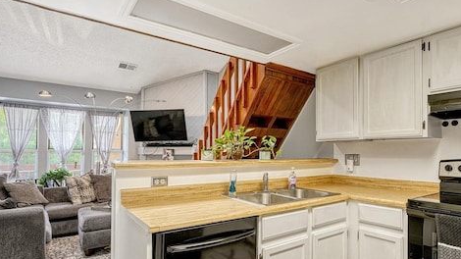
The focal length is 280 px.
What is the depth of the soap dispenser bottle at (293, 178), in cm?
269.5
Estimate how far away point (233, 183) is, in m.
2.296
